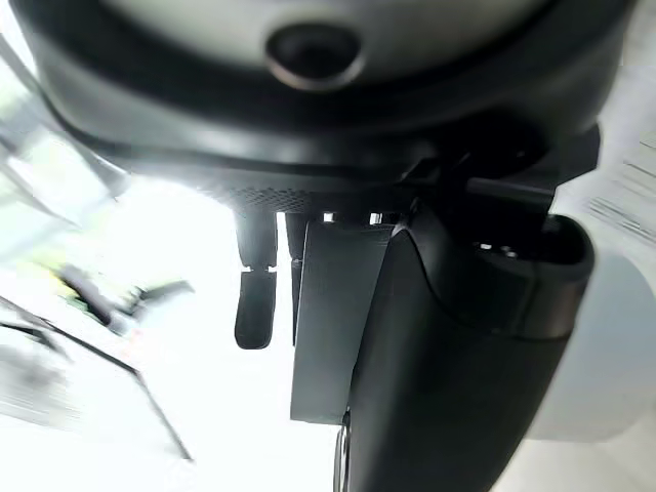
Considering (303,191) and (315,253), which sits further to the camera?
(315,253)

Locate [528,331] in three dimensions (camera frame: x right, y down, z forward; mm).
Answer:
(34, 13, 58)

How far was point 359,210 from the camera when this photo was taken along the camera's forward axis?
7.8 cm

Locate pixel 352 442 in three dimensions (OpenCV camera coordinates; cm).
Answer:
(0.3, 5.6, 9.5)

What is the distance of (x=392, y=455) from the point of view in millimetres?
75

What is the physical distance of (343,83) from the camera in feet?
0.175

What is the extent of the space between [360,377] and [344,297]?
2.5cm

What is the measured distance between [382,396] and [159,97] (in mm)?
78

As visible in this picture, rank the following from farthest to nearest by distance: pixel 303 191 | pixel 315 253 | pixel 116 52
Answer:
pixel 315 253 > pixel 303 191 > pixel 116 52

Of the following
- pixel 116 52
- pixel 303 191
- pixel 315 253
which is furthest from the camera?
pixel 315 253

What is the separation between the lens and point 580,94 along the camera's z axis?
5.2 centimetres

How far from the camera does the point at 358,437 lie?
0.091 metres

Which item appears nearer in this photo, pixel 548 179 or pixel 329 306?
pixel 548 179

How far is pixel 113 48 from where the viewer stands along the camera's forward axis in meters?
0.047

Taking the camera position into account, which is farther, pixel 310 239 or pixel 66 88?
pixel 310 239

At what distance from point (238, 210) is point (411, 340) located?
0.193 feet

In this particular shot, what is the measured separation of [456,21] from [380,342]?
0.224ft

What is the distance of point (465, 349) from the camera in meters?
0.063

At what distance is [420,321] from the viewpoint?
0.067 metres

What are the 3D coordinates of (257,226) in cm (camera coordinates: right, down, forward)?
(-2.9, -1.1, 10.6)

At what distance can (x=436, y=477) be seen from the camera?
75 millimetres

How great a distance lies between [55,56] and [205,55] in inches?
0.93

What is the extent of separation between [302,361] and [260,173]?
69 millimetres
